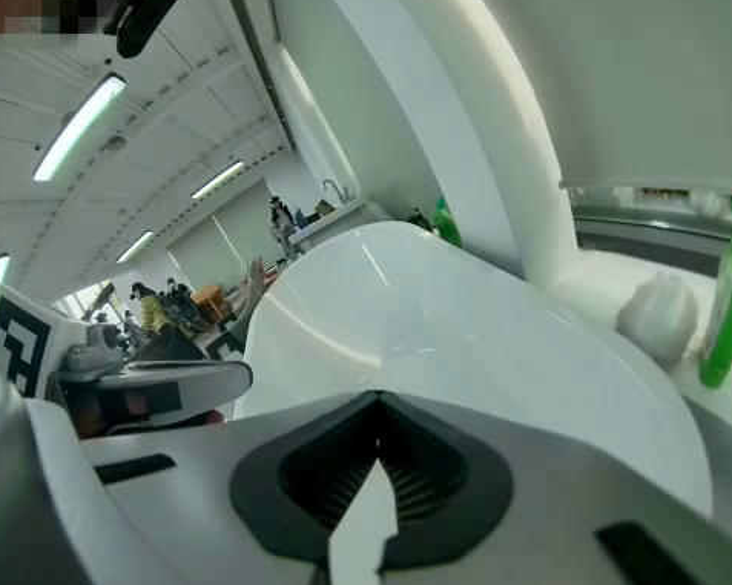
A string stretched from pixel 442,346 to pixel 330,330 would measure 0.465 m.
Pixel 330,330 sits 0.987 m from the camera.
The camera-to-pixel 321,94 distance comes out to 1.342 m.
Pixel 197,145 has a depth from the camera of 2.554 m.
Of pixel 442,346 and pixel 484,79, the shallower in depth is pixel 484,79.
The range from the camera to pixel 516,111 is 0.308 m.
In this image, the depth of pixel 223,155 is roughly 3.063 m.
